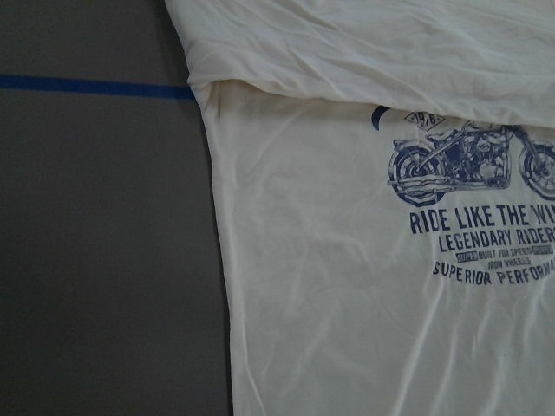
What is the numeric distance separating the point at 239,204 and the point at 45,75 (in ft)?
0.475

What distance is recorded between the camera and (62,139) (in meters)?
0.248

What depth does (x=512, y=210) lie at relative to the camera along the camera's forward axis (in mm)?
328

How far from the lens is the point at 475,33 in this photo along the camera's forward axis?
0.337 m

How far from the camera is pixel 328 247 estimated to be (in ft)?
0.912

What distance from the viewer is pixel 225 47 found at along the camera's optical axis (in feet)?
0.884

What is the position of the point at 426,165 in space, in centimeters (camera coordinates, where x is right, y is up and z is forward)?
(11.4, 3.4, 31.2)

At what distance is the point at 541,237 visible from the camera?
0.331m

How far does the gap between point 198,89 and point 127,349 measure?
0.550ft

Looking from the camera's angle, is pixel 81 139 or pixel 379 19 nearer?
pixel 81 139

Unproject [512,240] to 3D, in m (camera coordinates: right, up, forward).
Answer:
(0.188, -0.024, 0.324)

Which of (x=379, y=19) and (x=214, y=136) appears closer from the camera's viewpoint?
(x=214, y=136)

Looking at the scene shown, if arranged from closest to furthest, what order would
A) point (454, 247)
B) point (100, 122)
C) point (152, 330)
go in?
point (152, 330), point (100, 122), point (454, 247)

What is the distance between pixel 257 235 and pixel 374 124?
0.124 metres

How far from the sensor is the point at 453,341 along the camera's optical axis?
0.288m

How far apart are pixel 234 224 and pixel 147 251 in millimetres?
56

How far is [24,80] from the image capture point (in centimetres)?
24.8

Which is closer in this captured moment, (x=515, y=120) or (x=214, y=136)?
(x=214, y=136)

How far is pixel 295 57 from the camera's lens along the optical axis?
11.21 inches

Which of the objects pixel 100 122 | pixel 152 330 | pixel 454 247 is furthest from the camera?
pixel 454 247

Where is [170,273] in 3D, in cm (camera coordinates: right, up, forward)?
(-6.5, -3.8, 24.4)

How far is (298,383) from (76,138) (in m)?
0.205

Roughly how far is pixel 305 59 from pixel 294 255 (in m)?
0.137
